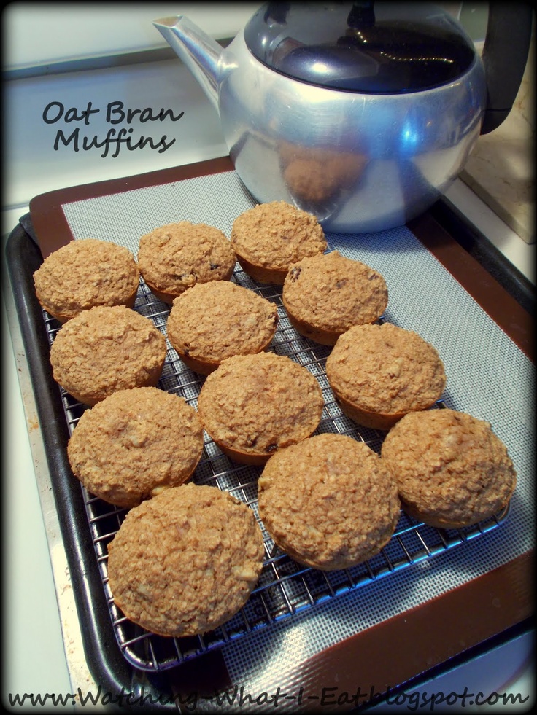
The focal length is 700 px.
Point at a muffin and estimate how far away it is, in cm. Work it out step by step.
Position in the image: (185, 560)
Opposite edges: (121, 609), (251, 510)
Apparent size = sqrt((251 - 121)^2 + (609 - 510)^2) = 163 px
Physical size: about 8.0 cm
Distance from the camera = focal length * physical size / apparent size = 700 * 8.0 / 163 = 34.4 cm
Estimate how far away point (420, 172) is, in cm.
49.6
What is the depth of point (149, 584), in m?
0.337
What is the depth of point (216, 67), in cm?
52.0
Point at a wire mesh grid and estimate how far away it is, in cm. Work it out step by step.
Position in the image: (241, 482)
Opposite edges: (142, 282), (303, 606)
Apparent size = sqrt((303 - 142)^2 + (606 - 282)^2) = 362 px
Physical size: about 20.0 cm
Distance from the camera = focal length * physical size / apparent size = 700 * 20.0 / 362 = 38.7 cm
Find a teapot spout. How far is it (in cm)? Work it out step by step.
Position in the image: (194, 52)
Opposite edges: (171, 17), (217, 110)
Apparent size = sqrt((217 - 171)^2 + (110 - 17)^2) = 104 px
Physical size: about 7.7 cm
Distance from the camera = focal length * physical size / apparent size = 700 * 7.7 / 104 = 51.8 cm
